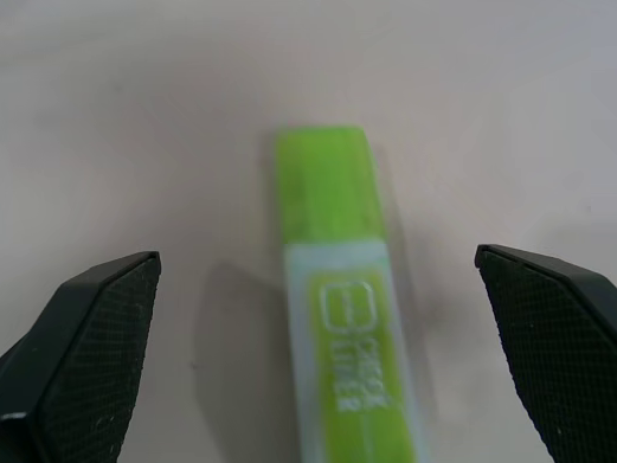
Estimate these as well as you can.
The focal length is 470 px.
(1) which one closer to camera, the spot at (285, 314) or the spot at (358, 456)?
[A] the spot at (358, 456)
[B] the spot at (285, 314)
Solution: [A]
(2) Give the depth of the spot at (365, 361) relative to the camera.
[A] 0.105 metres
[B] 0.228 metres
Solution: [A]
(3) How far away does the spot at (552, 275) sit from the point where this was shot?
[A] 0.079 metres
[B] 0.130 metres
Solution: [A]
(4) What distance is the spot at (248, 455) from the camera at?
[A] 0.055 metres
[B] 0.108 metres
Solution: [B]
(5) depth of the spot at (339, 222)
[A] 0.059 metres
[B] 0.120 metres
[C] 0.014 metres
[D] 0.029 metres
Solution: [B]
